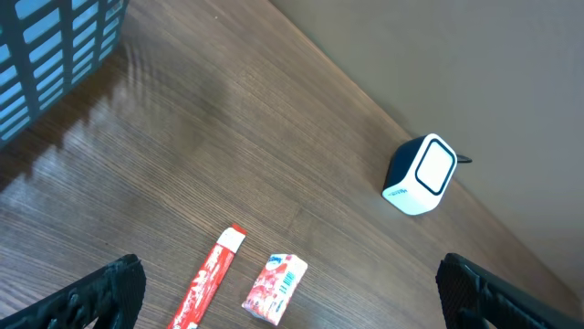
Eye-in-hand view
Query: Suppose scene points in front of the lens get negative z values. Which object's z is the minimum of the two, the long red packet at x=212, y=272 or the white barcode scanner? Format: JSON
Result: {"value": "the white barcode scanner"}
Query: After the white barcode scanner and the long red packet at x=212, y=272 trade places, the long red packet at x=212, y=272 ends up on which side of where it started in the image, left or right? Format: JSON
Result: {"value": "right"}
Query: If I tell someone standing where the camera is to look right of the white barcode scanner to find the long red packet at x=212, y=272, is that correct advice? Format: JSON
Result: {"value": "no"}
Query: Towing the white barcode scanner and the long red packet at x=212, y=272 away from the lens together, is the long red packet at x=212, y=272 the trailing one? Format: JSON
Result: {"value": "yes"}
